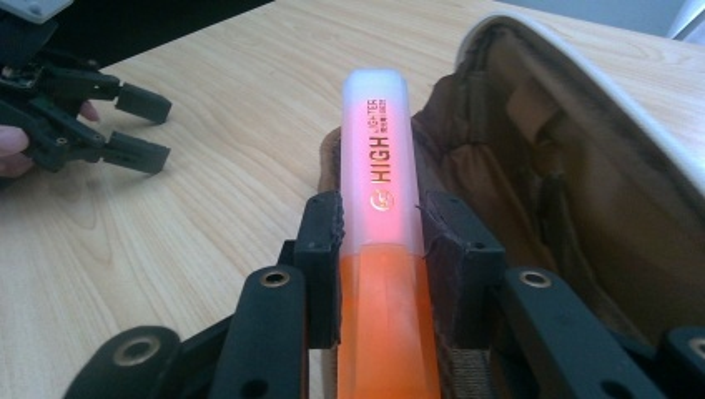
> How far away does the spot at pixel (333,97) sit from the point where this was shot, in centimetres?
33.7 centimetres
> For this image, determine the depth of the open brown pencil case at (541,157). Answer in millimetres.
147 millimetres
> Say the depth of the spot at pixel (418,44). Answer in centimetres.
39.5 centimetres
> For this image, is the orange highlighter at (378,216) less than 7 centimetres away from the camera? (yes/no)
No
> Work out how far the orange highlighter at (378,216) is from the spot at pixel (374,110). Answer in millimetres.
52 millimetres
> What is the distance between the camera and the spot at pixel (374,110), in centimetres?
13.2 centimetres
